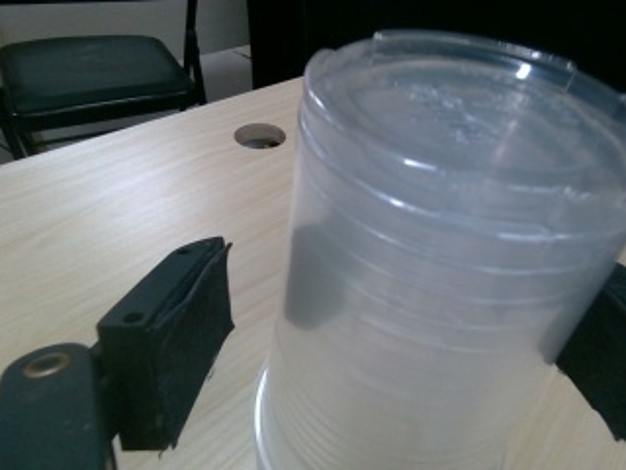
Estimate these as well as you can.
Prompt: Work out how far the spot at (227, 67) is from the camera's viewpoint. A rough figure will do. Reply in plain English.
Response: It's 180 centimeters away.

Prompt: Quick one: depth of the spot at (280, 185)? A rough figure will do. Reply in plain English.
Response: Its depth is about 36 centimeters.

Prompt: Which is nearer to the camera, would you say: the spot at (59, 28) or the spot at (276, 140)? Reply in plain English.
Response: The closer one is the spot at (276, 140).

Prompt: i need the depth for the spot at (81, 100)
A rough figure will do. Reply in plain English.
Response: 94 centimeters from the camera.

Prompt: How far is it from the spot at (239, 234) over to the spot at (96, 273)? A rough figure will do. Reply in plain English.
Response: 9 centimeters or so.

Prompt: what depth is the spot at (239, 234) at
A rough figure will do. Reply in plain English.
Response: Approximately 31 centimeters.

Prompt: How far is the spot at (96, 273) from where the picture was taken? A rough figure will do. Reply in plain English.
Response: I'd estimate 28 centimeters.

Prompt: Report the point-to-point distance between the spot at (59, 28) and the spot at (276, 140). A rough figure will do. Reply in plain English.
Response: I'd say 122 centimeters.

